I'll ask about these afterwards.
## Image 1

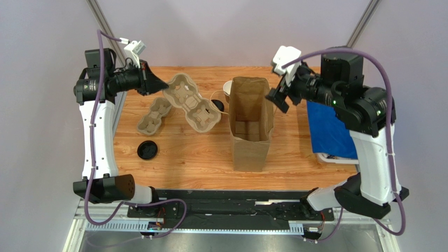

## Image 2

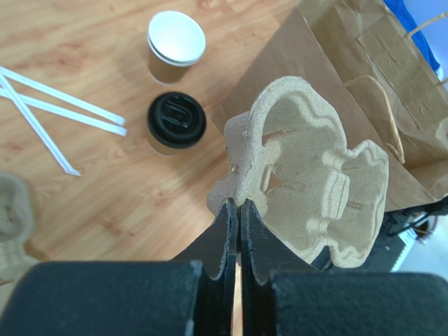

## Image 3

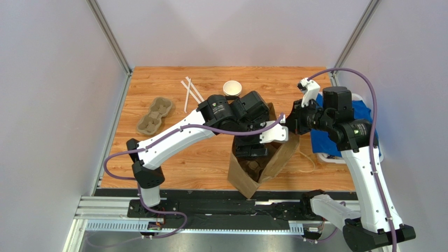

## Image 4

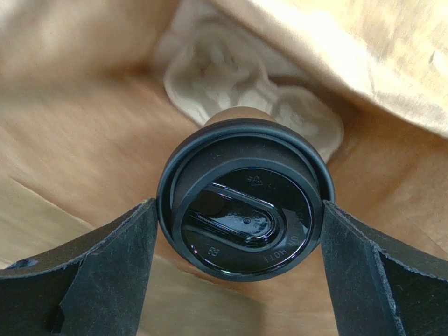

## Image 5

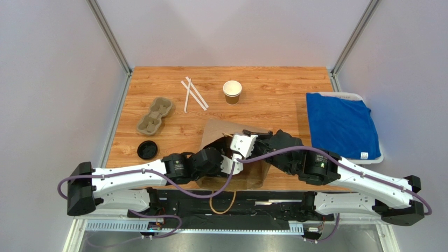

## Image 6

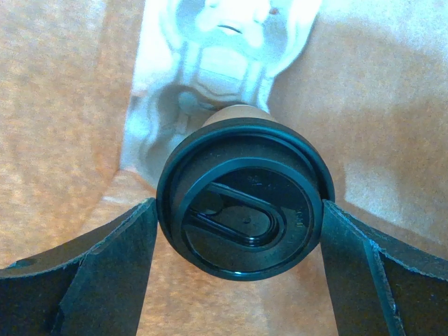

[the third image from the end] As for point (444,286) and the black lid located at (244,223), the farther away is the black lid located at (244,223).
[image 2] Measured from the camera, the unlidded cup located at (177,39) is forty-eight centimetres away.
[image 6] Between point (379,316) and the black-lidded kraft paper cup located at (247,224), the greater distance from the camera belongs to the black-lidded kraft paper cup located at (247,224).
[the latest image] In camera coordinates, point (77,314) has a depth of eight centimetres.
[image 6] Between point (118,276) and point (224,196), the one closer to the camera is point (118,276).
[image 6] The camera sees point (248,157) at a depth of twelve centimetres.
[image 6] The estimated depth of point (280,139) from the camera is thirteen centimetres.
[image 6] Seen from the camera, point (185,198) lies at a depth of thirteen centimetres.
